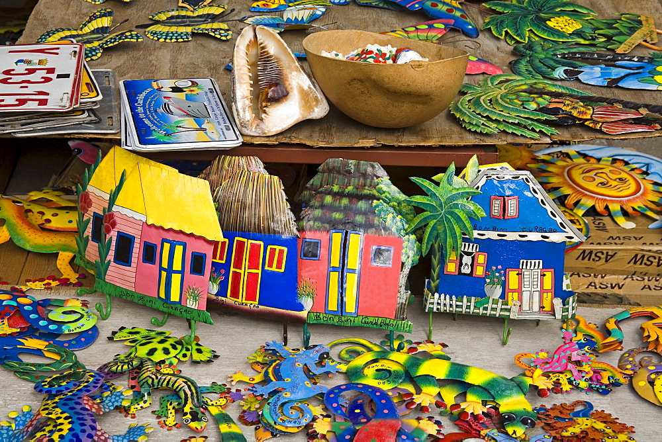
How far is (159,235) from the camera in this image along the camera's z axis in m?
2.33

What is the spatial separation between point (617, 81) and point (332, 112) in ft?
3.18

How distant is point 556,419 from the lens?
208cm

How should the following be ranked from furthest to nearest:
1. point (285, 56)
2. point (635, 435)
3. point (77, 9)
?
1. point (77, 9)
2. point (285, 56)
3. point (635, 435)

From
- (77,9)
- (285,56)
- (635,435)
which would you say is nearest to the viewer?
(635,435)

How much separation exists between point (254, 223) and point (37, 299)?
74 cm

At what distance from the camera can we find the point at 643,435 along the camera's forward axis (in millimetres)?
2072

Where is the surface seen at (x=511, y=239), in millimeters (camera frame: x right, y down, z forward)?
(529, 55, 2295)

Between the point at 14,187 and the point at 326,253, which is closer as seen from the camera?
the point at 326,253

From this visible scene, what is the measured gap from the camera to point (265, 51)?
2443 mm

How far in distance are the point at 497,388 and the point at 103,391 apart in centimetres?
107

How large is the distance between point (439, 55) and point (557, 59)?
586 millimetres

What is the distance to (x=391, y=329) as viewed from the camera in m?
2.32

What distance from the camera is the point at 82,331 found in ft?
7.67

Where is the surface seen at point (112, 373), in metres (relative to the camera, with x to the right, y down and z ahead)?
(-0.61, 0.42, 2.17)

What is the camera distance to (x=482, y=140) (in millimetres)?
2320

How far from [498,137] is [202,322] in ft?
3.46

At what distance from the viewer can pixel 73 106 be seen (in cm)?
229

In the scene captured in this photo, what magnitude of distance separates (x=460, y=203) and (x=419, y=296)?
1.51ft

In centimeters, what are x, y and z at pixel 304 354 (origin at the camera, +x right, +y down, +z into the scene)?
(-8, 38, 226)

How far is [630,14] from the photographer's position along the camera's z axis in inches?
123

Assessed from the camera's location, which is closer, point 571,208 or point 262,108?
point 262,108
